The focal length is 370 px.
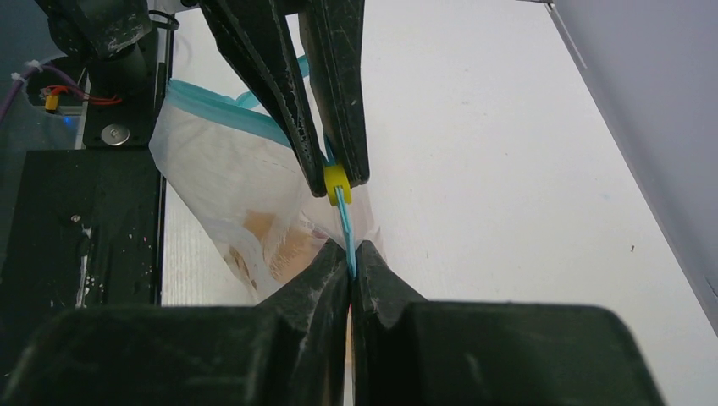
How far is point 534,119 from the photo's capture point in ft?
1.97

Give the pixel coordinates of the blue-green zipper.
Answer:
(343, 211)

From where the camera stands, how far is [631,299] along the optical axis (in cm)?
48.8

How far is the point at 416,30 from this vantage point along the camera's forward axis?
0.63 metres

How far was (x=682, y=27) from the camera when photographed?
55.5cm

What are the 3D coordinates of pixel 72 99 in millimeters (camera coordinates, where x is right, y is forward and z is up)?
(-343, 437, 124)

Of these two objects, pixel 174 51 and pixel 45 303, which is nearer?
pixel 45 303

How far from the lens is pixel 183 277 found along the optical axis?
383 mm

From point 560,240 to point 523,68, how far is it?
32.6cm

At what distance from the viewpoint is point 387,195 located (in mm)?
476

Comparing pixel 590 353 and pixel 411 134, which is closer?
pixel 590 353

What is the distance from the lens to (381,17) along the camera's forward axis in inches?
24.65

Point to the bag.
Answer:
(229,186)

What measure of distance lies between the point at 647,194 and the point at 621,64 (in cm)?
24.2

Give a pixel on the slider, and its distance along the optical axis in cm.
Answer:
(336, 179), 12.6 cm

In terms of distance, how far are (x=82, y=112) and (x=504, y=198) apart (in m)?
0.55

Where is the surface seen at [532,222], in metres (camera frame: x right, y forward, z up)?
(0.248, 0.509, -0.029)

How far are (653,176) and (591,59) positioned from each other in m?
0.26

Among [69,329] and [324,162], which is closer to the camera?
[69,329]

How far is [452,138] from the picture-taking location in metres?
0.54
